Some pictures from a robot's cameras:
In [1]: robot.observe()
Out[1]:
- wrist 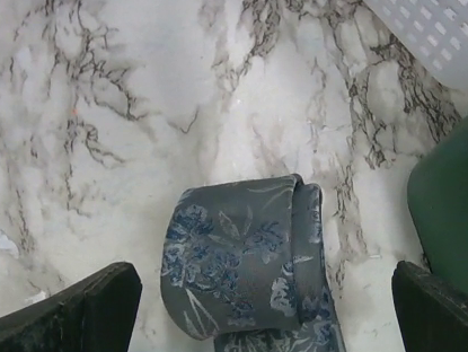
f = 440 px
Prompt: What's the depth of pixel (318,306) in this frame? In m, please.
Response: 0.159 m

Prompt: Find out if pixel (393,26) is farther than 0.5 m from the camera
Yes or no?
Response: No

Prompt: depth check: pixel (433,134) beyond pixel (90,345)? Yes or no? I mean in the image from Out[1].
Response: Yes

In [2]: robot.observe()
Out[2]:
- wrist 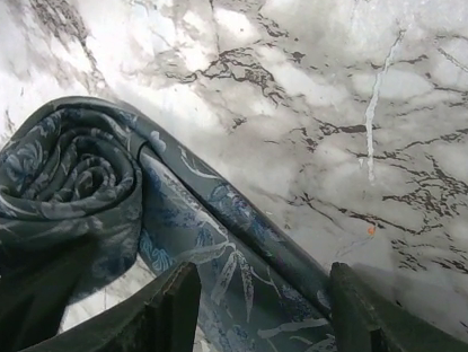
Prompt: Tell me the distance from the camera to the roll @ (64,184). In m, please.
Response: 0.203 m

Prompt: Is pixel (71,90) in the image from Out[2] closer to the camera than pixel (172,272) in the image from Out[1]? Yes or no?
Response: No

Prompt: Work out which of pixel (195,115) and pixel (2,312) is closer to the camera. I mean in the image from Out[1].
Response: Pixel (2,312)

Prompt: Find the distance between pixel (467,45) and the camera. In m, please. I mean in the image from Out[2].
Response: 0.110 m

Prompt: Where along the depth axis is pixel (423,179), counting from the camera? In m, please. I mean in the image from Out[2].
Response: 0.122 m

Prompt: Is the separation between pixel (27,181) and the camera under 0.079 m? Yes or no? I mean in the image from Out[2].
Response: No

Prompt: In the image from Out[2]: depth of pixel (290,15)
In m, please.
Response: 0.149 m

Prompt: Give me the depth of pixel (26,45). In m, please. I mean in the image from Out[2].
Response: 0.302 m

